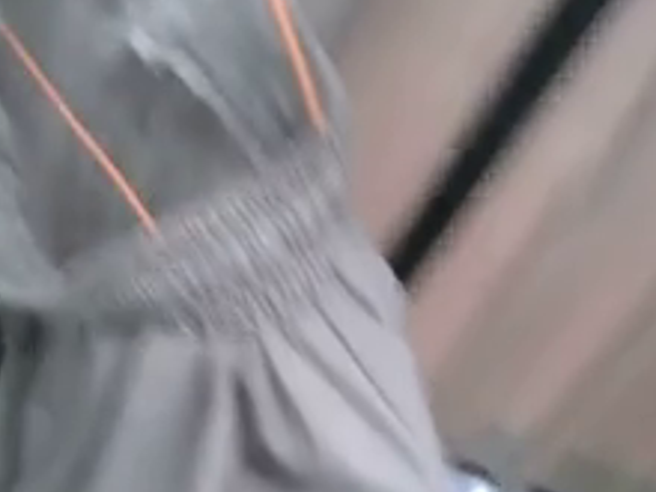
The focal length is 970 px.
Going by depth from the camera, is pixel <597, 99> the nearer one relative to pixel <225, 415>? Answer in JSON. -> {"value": false}
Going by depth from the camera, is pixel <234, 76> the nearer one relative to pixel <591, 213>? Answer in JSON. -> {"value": true}
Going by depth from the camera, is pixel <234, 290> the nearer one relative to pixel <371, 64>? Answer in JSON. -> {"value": true}
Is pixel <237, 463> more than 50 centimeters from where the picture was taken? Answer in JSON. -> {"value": false}
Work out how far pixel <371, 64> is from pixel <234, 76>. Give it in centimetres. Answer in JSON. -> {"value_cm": 92.8}
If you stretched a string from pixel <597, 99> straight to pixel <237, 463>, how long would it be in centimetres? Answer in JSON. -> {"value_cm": 106.9}
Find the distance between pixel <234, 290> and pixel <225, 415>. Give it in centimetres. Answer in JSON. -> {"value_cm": 4.0}
